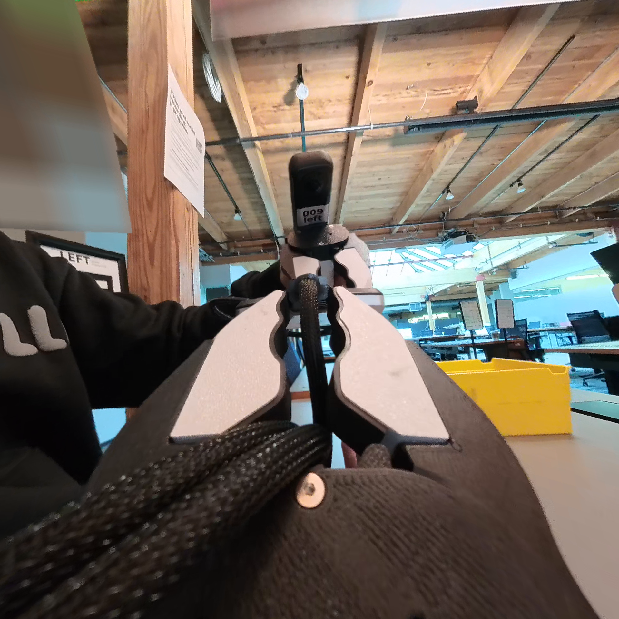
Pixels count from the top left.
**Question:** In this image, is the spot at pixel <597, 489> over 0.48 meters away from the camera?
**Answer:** No

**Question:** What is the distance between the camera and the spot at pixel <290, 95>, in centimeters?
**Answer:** 267.0 centimeters

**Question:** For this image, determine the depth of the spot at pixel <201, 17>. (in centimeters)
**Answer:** 175.4 centimeters

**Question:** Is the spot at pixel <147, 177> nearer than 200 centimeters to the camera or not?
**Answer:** Yes

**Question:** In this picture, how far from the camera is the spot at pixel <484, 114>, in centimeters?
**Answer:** 262.0 centimeters

